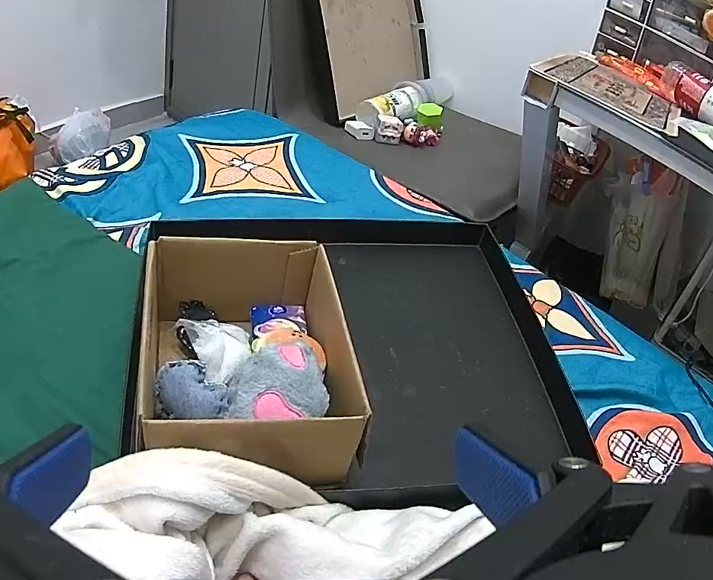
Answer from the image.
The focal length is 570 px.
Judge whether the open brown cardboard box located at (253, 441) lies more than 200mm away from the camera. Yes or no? Yes
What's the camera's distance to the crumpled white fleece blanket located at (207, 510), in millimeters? 289mm
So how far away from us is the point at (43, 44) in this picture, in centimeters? 132.1cm
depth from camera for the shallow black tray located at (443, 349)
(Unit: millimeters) 553mm
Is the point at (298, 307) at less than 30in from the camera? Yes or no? Yes
